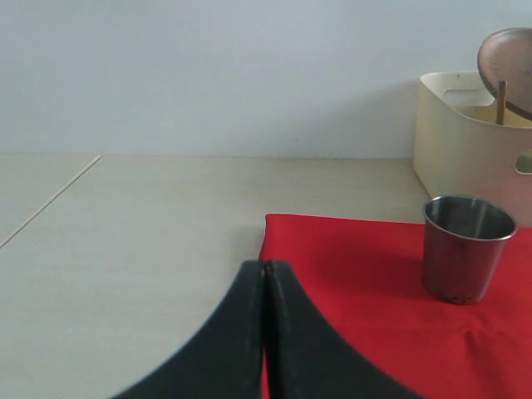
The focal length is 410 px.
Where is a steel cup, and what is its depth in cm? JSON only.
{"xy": [465, 248], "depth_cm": 33.6}
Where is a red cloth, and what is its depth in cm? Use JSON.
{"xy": [374, 290], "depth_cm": 38.0}
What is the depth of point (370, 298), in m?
0.37
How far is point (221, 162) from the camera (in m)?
0.67
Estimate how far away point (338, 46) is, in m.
0.58
